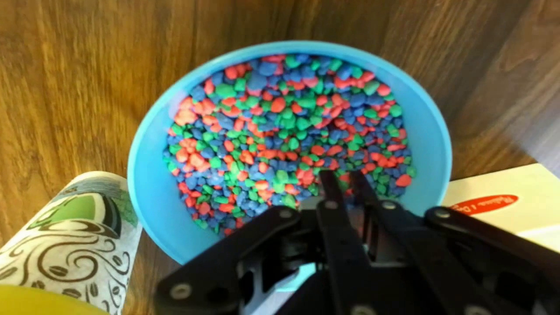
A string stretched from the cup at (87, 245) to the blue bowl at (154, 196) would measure 1.8in.
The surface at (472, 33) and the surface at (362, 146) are 3.8in apart.
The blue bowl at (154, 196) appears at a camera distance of 7.4in.
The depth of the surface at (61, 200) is 8.3in.
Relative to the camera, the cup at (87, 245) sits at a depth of 7.3in.
